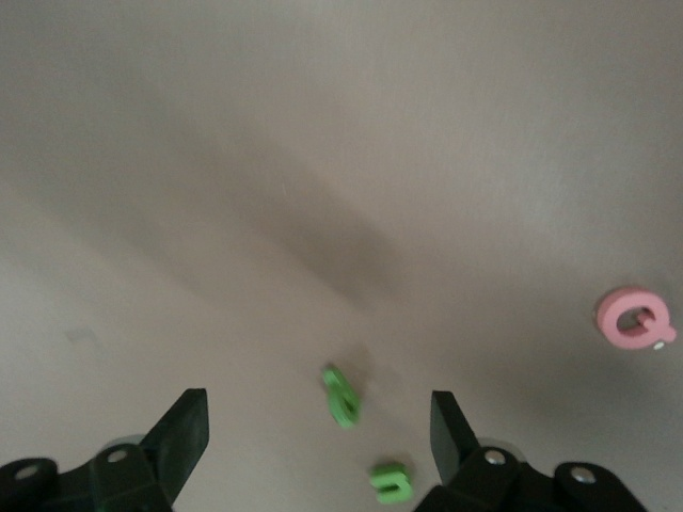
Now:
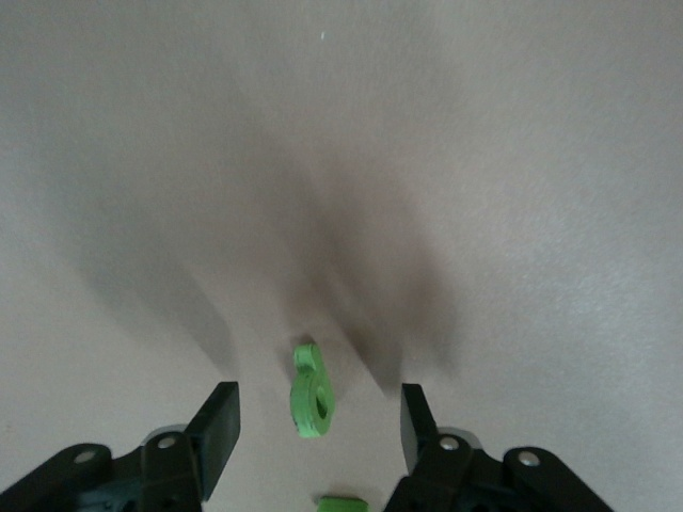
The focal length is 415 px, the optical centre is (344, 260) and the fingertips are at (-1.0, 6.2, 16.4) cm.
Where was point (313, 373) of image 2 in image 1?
[338, 385]
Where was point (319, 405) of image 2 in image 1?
[347, 405]
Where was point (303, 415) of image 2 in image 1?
[338, 412]
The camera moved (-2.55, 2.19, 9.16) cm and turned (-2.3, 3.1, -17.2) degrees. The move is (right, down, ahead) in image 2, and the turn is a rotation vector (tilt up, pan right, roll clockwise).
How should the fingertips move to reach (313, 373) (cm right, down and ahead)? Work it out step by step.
In image 1: (338, 385)
Lens distortion: small
Corrected for the turn = (338, 385) rotated by (2.3, -3.1, 17.2) degrees = (282, 357)
Parallax in x = 282 - 313 = -31 px
Pixels from centre = 282 - 344 = -62 px
Depth = (focal length * move right - pixels from centre * move ahead) / parallax = (415 * (-2.55) - (-62) * 9.16) / (-31) = (-1058.25 - (-567.92)) / (-31) = -490.33 / (-31) = 15.8 cm
Right of the camera = (x - centre x) * depth / focal length = (313 - 344) * 15.8 / 415 = -1.2 cm
Down from the camera = (y - centre y) * depth / focal length = (373 - 260) * 15.8 / 415 = 4.3 cm
Offset = (right, down, depth) - fingertips = (-1.2, 4.3, 15.8) - (-1.0, 6.2, 16.4) = (-0.2, -1.9, -0.6) cm
Between the fingers? no
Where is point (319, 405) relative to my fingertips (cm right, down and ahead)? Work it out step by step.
In image 1: (347, 405)
Lens distortion: small
Corrected for the turn = (347, 405) rotated by (2.3, -3.1, 17.2) degrees = (285, 378)
Parallax in x = 285 - 319 = -34 px
Pixels from centre = 285 - 344 = -59 px
Depth = (focal length * move right - pixels from centre * move ahead) / parallax = (415 * (-2.55) - (-59) * 9.16) / (-34) = (-1058.25 - (-540.44)) / (-34) = -517.81 / (-34) = 15.2 cm
Right of the camera = (x - centre x) * depth / focal length = (319 - 344) * 15.2 / 415 = -0.9 cm
Down from the camera = (y - centre y) * depth / focal length = (405 - 260) * 15.2 / 415 = 5.3 cm
Offset = (right, down, depth) - fingertips = (-0.9, 5.3, 15.2) - (-1.0, 6.2, 16.4) = (0.1, -0.9, -1.2) cm
Between the fingers? yes
